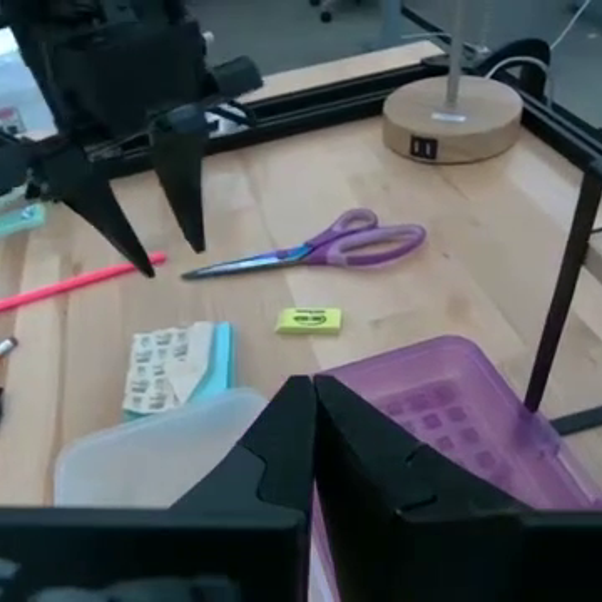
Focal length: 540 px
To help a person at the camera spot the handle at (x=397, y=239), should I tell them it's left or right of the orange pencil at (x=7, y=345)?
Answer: right
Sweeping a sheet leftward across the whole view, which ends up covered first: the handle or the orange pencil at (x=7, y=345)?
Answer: the handle
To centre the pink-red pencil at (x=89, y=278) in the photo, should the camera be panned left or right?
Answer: left
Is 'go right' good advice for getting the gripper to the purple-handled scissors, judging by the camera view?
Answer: yes
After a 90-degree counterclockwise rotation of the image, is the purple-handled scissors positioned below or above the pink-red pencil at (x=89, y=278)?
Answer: above
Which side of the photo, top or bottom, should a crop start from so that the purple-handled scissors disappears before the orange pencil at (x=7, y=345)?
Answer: top
